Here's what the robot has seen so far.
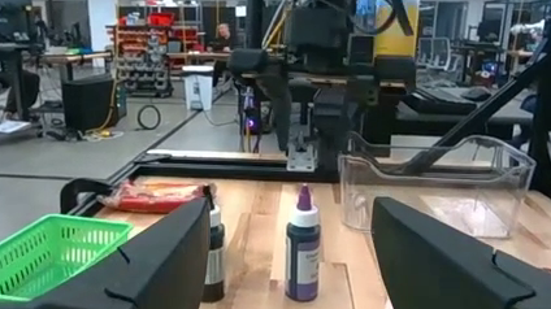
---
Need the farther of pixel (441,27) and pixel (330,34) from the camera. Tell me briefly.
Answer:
That would be pixel (441,27).
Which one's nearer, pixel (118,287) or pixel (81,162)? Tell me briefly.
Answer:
Pixel (118,287) sits closer.
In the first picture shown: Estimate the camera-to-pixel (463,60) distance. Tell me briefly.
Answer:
I'd estimate 4.42 m.
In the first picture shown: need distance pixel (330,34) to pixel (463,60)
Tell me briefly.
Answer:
About 4.53 m, straight-line.
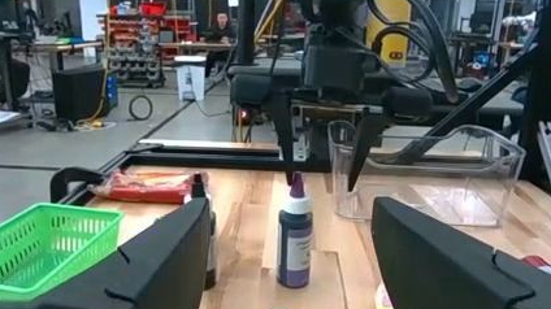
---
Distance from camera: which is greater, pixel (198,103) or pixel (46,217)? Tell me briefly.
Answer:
That's pixel (198,103).
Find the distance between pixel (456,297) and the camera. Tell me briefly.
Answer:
About 0.07 m from the camera.
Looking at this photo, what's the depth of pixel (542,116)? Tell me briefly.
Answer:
Roughly 0.73 m from the viewpoint.
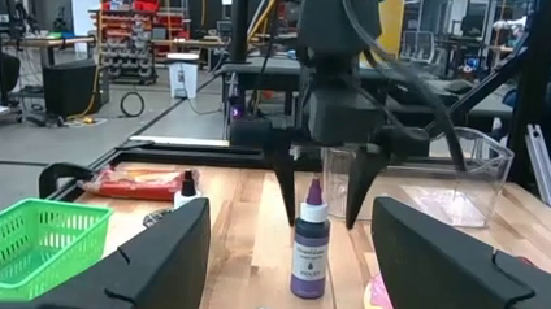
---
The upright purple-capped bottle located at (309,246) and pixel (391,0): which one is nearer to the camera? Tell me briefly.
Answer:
That would be the upright purple-capped bottle located at (309,246).
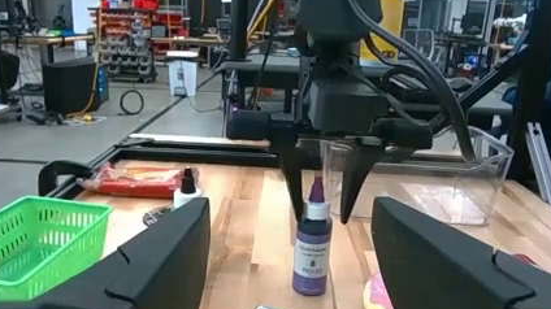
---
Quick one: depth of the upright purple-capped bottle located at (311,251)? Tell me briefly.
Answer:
Close to 0.41 m.
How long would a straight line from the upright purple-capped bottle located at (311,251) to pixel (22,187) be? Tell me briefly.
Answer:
2.81 m or so.
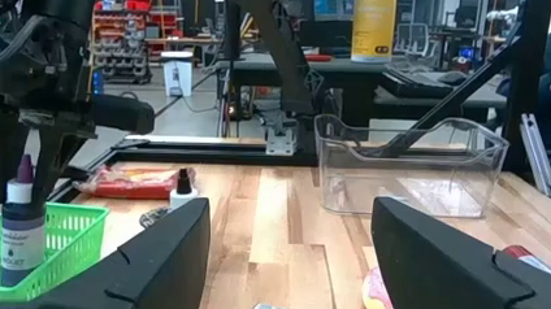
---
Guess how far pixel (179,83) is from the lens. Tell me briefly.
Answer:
5.35 m, roughly.
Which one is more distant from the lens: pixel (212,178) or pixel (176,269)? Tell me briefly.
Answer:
Pixel (212,178) is more distant.
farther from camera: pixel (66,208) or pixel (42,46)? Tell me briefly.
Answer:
Pixel (66,208) is deeper.
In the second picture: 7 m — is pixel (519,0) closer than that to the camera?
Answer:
yes
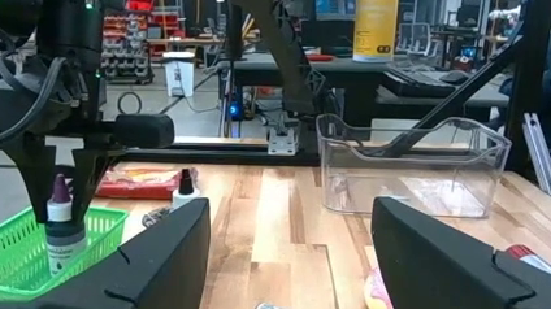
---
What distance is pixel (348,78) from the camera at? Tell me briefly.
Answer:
Close to 1.09 m.
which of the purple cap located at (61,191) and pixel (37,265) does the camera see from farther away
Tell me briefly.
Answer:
That would be pixel (37,265).
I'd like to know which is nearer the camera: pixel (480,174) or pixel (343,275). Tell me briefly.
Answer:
I'd say pixel (343,275).
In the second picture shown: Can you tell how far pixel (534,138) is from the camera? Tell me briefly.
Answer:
Looks like 0.74 m.
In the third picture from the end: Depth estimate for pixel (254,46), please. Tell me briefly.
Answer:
1.35 m, roughly.
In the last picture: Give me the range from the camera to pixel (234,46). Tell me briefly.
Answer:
Maybe 1.17 m.
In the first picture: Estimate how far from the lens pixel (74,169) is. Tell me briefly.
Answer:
3.33 m or so.
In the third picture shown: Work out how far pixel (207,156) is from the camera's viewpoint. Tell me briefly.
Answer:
Somewhere near 0.79 m.
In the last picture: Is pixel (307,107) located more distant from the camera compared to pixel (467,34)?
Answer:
no
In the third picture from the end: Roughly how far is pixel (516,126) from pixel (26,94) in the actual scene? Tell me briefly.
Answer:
approx 4.63 m
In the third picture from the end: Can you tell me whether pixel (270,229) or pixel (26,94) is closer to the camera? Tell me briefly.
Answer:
Pixel (270,229).
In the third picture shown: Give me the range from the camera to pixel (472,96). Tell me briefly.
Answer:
0.73 m.
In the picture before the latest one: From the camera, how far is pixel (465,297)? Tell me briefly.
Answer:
0.07 m from the camera.
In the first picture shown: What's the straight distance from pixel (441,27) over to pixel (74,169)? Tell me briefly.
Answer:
It comes to 3.79 m.
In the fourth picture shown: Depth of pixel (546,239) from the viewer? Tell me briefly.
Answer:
0.56 m from the camera.
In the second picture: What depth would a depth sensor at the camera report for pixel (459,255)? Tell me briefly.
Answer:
It's about 0.08 m away.
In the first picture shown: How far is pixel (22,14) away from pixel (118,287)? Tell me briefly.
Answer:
Around 4.33 m.
